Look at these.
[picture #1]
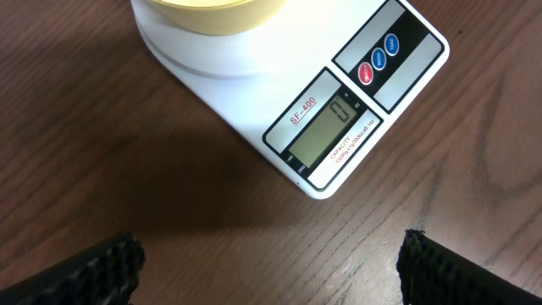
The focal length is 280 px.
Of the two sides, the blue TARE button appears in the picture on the right.
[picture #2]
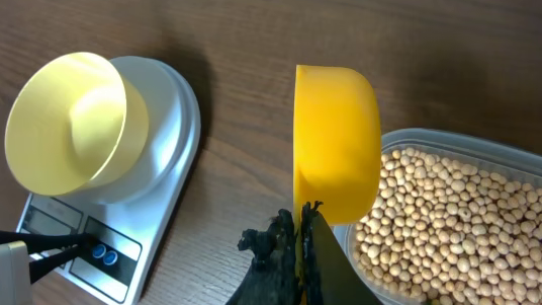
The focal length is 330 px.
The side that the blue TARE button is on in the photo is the left.
